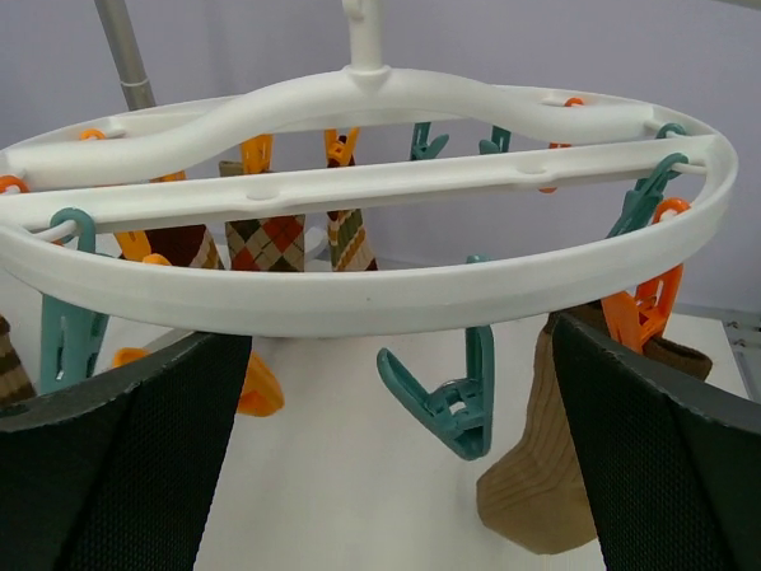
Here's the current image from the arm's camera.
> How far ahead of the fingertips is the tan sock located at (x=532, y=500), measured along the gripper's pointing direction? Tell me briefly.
0.007 metres.
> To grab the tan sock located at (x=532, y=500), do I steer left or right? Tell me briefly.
right
